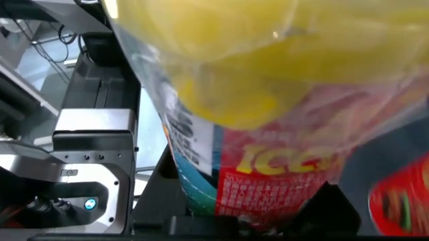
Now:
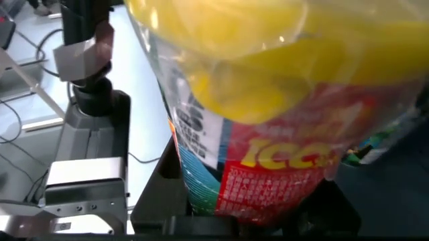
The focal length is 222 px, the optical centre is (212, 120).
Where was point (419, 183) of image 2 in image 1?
out of view
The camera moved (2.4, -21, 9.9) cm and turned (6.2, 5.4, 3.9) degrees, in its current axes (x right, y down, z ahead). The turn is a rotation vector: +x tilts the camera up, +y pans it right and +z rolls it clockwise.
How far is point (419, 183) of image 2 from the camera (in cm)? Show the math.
In image 1: out of view, so can't triangulate
Depth by eye ≈ 26.4 cm
